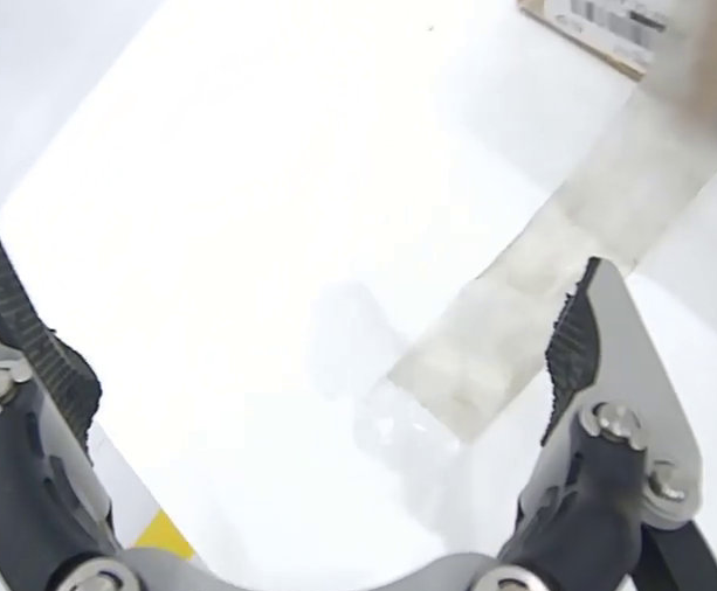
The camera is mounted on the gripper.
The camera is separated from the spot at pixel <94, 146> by 351 mm.
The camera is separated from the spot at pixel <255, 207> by 307 mm.
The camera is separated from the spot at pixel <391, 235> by 283 mm.
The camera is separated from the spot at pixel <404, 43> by 303 mm.
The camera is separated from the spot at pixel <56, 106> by 1277 mm.
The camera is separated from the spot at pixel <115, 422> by 304 mm.
